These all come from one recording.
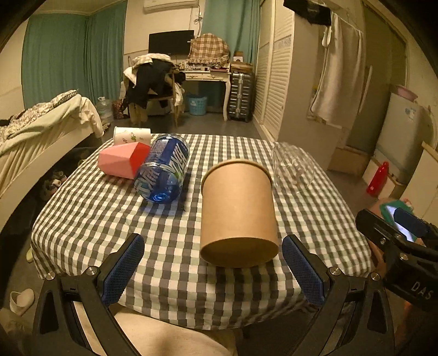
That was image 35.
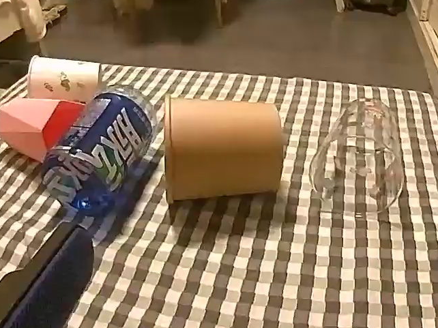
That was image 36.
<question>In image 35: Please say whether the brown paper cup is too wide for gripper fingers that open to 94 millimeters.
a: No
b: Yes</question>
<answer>a</answer>
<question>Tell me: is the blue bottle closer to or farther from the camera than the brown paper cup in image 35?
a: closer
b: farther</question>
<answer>b</answer>
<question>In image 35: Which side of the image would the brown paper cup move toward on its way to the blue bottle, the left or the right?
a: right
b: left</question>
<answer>b</answer>
